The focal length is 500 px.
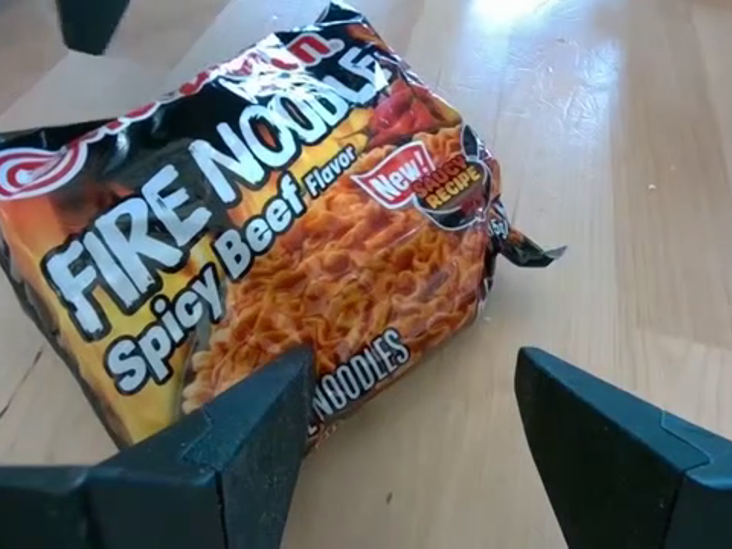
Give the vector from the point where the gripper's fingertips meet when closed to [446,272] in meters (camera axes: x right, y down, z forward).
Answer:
(0.010, -0.021, 0.014)

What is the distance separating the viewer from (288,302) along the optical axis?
111 millimetres

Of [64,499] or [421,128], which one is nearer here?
[64,499]

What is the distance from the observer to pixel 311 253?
11.3 cm

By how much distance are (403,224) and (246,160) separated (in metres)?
0.039

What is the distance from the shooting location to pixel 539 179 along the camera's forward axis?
18.6cm

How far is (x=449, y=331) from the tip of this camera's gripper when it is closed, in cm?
2.3

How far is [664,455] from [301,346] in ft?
0.224

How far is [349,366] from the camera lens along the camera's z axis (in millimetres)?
115

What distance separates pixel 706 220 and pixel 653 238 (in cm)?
2.6

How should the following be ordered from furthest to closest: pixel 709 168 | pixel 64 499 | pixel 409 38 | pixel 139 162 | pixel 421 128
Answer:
1. pixel 409 38
2. pixel 709 168
3. pixel 421 128
4. pixel 139 162
5. pixel 64 499

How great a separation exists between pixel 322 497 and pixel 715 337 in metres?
0.129

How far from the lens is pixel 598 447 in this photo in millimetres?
73

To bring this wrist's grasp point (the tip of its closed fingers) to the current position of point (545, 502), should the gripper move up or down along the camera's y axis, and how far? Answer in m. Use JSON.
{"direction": "down", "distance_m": 0.037}

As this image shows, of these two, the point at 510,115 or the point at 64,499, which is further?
the point at 510,115

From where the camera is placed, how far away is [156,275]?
101mm

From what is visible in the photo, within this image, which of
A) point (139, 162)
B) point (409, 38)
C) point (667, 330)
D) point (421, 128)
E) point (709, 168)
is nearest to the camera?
point (139, 162)

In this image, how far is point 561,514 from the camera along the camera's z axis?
0.085 metres

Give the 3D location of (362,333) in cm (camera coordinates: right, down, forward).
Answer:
(-0.1, 1.4, 11.6)

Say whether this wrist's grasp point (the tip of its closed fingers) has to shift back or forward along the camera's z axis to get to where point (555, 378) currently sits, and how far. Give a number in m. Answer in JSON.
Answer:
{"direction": "back", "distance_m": 0.023}

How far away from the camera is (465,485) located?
0.124 metres

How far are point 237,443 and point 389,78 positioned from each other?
10.2 centimetres

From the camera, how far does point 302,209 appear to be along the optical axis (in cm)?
11.3

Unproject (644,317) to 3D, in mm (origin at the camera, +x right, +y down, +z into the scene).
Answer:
(88, 14, 155)

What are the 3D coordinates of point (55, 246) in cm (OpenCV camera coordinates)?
(-6.1, -0.5, 9.6)

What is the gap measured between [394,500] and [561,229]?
108 millimetres

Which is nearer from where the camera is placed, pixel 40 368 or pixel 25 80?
pixel 40 368
